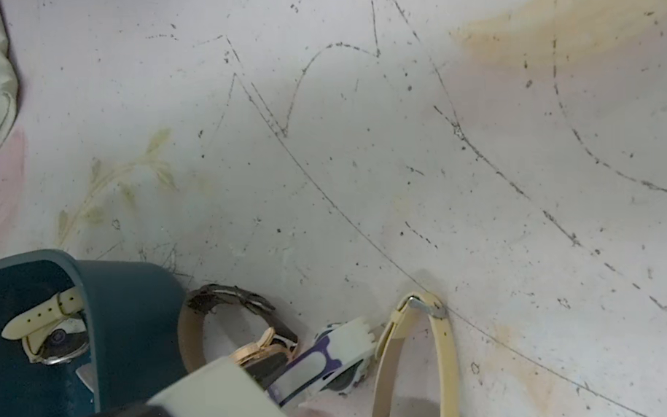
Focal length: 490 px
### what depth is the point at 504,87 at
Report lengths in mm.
The point at 504,87 lies at roughly 209 millimeters from the camera.

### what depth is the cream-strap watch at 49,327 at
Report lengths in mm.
The cream-strap watch at 49,327 lies at roughly 367 millimeters from the camera.

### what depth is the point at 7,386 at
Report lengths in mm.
The point at 7,386 lies at roughly 394 millimeters from the camera.

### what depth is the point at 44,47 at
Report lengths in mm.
The point at 44,47 lies at roughly 467 millimeters from the camera.

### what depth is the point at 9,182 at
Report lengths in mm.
The point at 9,182 lies at roughly 500 millimeters from the camera.

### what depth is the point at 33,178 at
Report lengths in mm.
The point at 33,178 lies at roughly 475 millimeters from the camera.

